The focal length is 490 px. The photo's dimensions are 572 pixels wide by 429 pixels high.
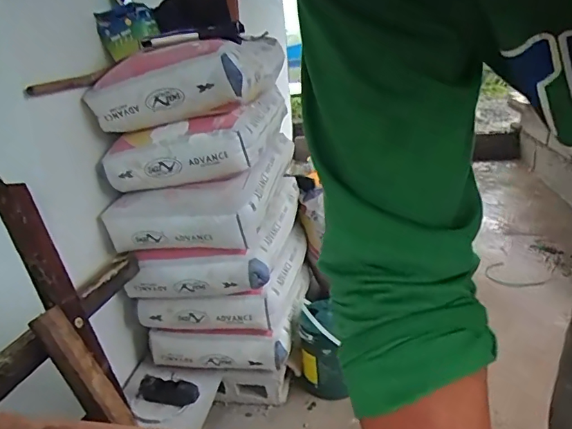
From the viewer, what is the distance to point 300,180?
1.572 metres

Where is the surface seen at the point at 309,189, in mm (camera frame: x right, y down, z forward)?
(74, -80, 1532)

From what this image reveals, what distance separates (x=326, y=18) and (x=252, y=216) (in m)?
0.889

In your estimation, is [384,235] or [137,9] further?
[137,9]

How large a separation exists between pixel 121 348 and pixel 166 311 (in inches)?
6.76

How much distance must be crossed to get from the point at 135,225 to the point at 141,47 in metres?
0.396

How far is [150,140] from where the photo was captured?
3.577 ft

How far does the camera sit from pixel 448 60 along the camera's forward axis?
23.6cm

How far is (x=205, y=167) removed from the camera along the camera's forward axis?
3.544 feet

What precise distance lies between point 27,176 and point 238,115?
0.458 m

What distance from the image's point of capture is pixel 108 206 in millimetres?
1178

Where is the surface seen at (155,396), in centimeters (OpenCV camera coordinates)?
(-32.3, 45.1, 120.7)

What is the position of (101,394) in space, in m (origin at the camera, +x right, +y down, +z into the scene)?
(-0.330, 0.321, 0.869)

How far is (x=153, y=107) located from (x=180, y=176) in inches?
6.26

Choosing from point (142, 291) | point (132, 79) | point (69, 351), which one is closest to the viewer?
point (69, 351)

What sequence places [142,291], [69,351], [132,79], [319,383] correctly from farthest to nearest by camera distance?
[319,383], [142,291], [132,79], [69,351]

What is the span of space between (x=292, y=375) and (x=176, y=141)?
742 millimetres

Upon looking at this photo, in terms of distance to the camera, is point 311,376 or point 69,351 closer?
point 69,351

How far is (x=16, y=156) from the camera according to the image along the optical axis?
805 mm

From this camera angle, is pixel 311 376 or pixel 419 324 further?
pixel 311 376

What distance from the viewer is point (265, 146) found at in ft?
3.921

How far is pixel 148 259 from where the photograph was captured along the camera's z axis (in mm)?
1156

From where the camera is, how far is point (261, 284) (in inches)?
45.20
